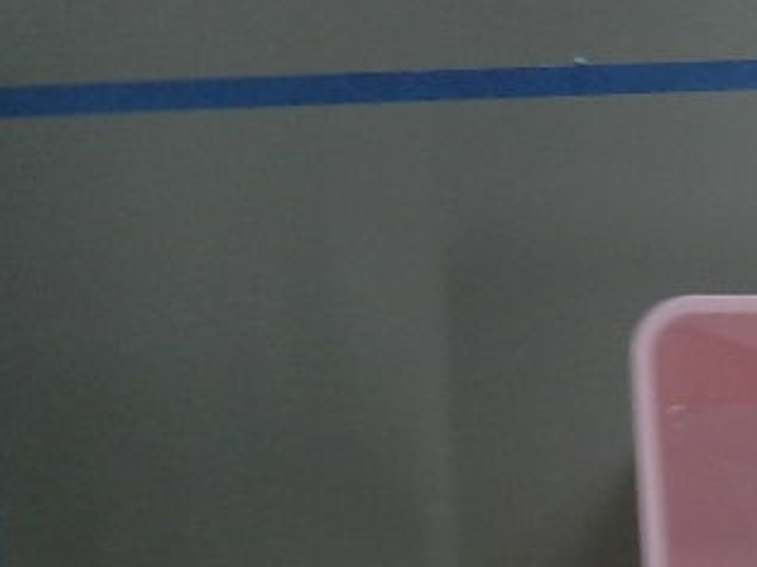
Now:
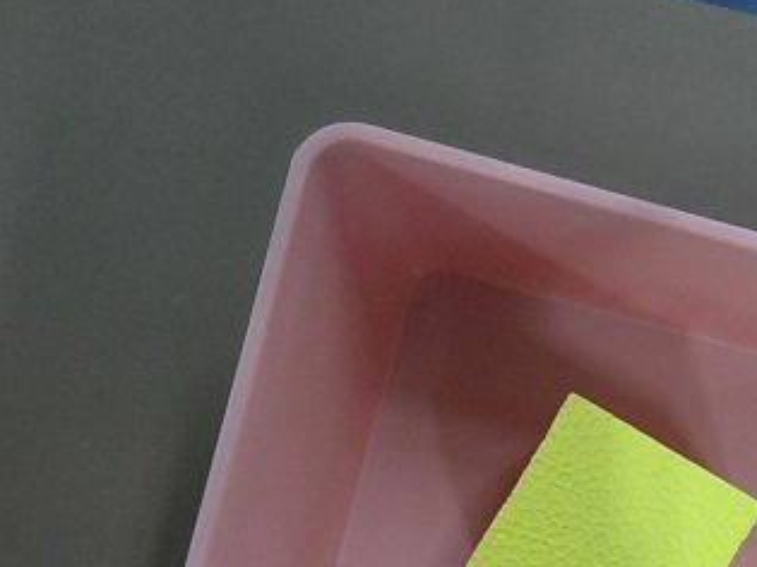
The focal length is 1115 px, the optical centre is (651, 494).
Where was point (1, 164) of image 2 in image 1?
[348, 450]
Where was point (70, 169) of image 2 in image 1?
[417, 434]
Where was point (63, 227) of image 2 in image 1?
[428, 491]
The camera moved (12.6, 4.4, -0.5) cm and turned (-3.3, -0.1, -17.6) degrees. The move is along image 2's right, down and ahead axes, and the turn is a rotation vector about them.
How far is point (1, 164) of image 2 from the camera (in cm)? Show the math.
Same point in image 1: (348, 450)
Lens distortion: small
Corrected for the turn = (348, 450) rotated by (3.3, 0.1, 17.6) degrees = (386, 297)
Shift in x = 386 - 1 = 385 px
Pixels from centre = 386 - 651 = -265 px
Depth = (focal length * move right - pixels from centre * move ahead) / shift = (1115 * 12.6 - (-265) * (-0.5)) / 385 = (14049 - 132.5) / 385 = 13916.5 / 385 = 36.1 cm
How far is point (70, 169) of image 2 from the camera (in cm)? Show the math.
Same point in image 1: (417, 434)
Lens distortion: small
Corrected for the turn = (417, 434) rotated by (3.3, 0.1, 17.6) degrees = (457, 302)
Shift in x = 457 - 70 = 387 px
Pixels from centre = 457 - 651 = -194 px
Depth = (focal length * move right - pixels from centre * move ahead) / shift = (1115 * 12.6 - (-194) * (-0.5)) / 387 = (14049 - 97) / 387 = 13952 / 387 = 36.1 cm
